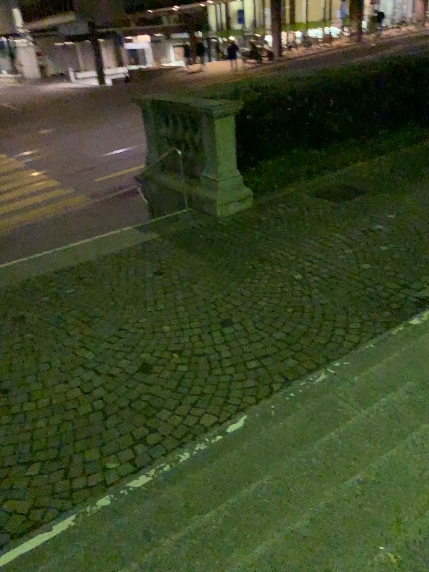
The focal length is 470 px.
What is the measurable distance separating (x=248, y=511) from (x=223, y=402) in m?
1.23

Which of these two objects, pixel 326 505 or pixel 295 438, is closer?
pixel 326 505

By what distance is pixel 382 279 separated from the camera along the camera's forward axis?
4.55 metres

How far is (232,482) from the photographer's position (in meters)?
2.27

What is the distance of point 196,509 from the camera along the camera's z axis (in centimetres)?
217

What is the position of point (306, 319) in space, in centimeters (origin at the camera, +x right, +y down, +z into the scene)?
(80, 34, 407)

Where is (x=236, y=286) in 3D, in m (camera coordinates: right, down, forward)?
(0.23, 0.06, 4.73)

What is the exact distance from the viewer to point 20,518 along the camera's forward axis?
252 cm

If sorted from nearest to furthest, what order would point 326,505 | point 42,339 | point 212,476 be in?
point 326,505
point 212,476
point 42,339

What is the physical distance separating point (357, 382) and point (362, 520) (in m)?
1.28

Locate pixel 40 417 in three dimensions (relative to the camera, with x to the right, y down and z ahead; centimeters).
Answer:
(-120, 96, 327)

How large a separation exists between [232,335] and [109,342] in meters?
1.05

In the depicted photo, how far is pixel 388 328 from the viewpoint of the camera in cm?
376

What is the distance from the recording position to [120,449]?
9.60 ft

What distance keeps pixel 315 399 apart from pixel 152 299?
2.17 meters

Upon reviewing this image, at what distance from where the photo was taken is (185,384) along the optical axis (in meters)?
3.44

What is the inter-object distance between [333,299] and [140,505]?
2.63 metres

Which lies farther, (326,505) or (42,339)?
(42,339)

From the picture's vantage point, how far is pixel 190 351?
3812mm

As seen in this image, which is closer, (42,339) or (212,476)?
(212,476)

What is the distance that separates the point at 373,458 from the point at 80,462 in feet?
5.67

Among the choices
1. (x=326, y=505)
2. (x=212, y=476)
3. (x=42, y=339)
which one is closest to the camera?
(x=326, y=505)

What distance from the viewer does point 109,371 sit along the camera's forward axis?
3.66 m
